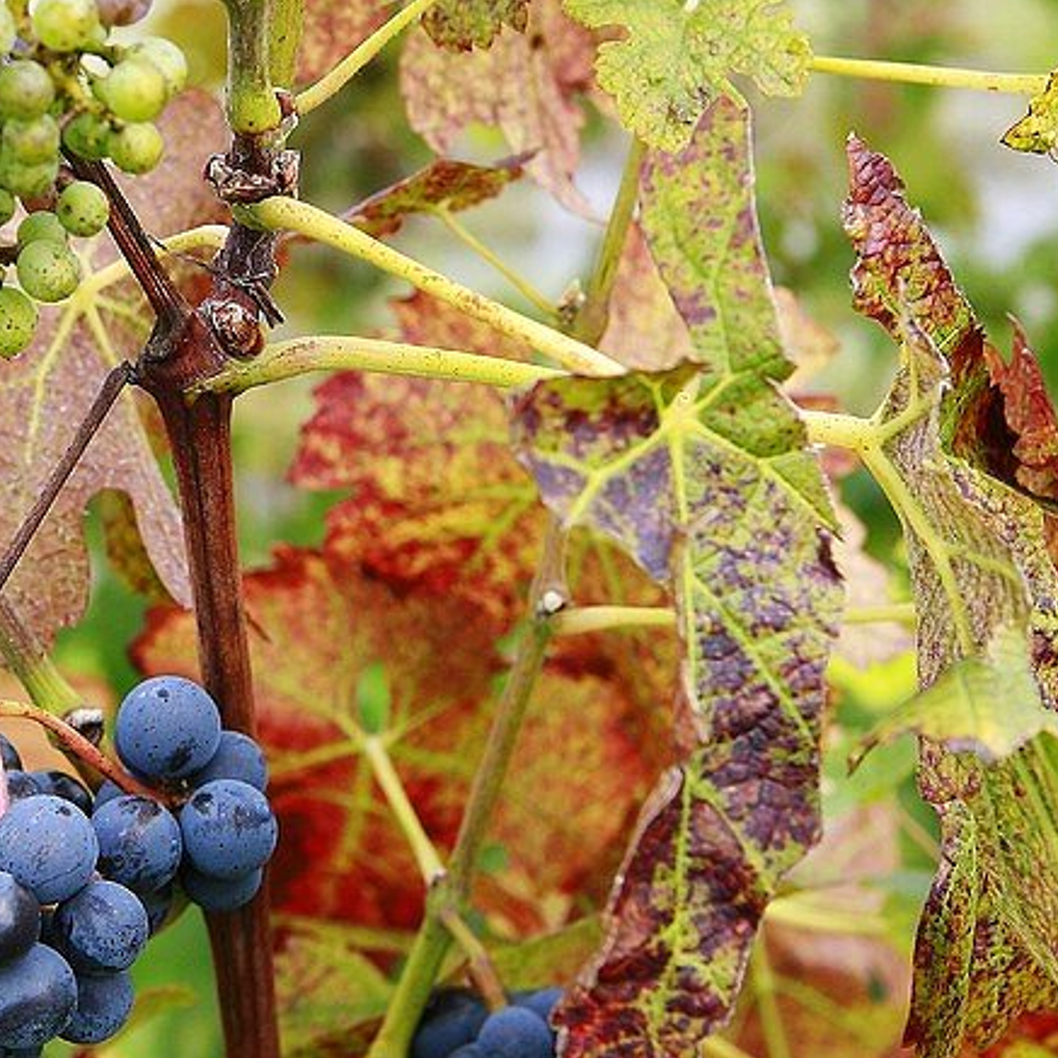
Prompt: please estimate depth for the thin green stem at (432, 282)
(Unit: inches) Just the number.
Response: 18.9

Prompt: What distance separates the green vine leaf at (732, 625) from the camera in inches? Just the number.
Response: 17.5

